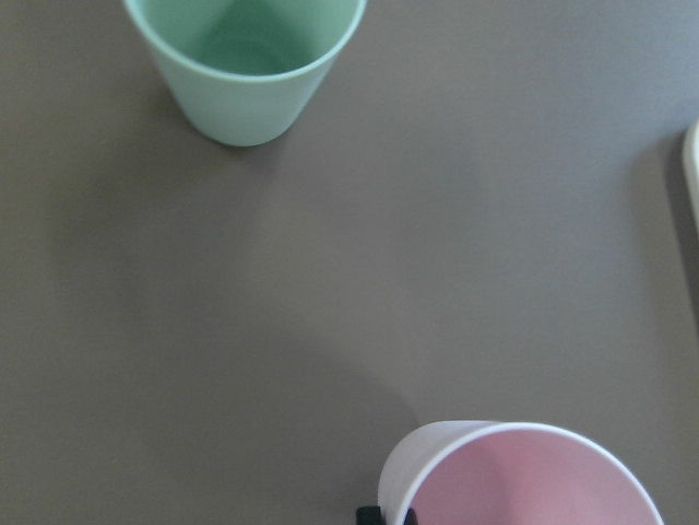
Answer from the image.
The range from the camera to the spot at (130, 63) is 25.7 cm.
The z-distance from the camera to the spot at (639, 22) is 30.5 cm.
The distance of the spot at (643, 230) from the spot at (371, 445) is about 19.5 cm.
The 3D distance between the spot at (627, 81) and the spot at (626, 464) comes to 21.8 cm.
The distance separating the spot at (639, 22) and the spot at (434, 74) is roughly 13.7 cm.
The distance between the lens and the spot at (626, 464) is 27.5 cm.
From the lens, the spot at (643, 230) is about 28.9 cm away.
